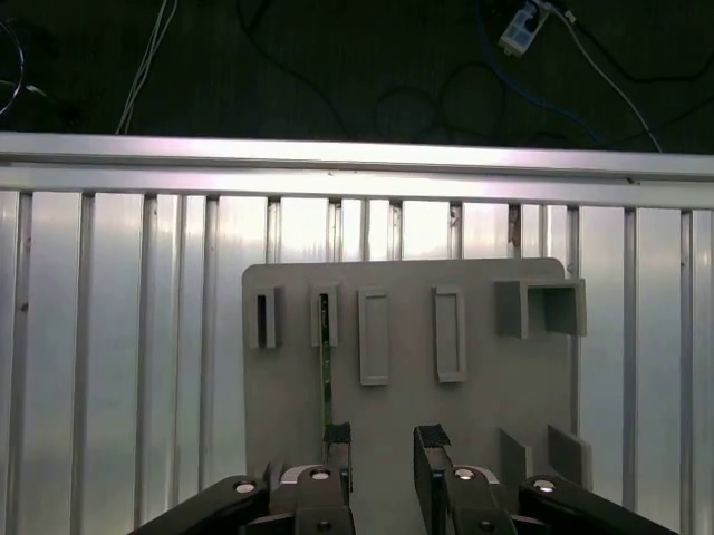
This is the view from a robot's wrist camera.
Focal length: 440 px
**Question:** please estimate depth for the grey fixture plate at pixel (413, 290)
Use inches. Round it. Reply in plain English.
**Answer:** In camera coordinates, the grey fixture plate at pixel (413, 290) has a depth of 11 inches.

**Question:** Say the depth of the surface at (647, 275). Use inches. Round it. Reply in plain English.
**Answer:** From the lens, the surface at (647, 275) is about 12 inches away.

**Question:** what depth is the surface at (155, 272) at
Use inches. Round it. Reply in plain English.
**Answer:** In this image, the depth of the surface at (155, 272) is roughly 11 inches.

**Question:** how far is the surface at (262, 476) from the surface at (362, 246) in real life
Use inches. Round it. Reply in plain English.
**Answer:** Taking depth into account, the surface at (362, 246) and the surface at (262, 476) are 6 inches apart.

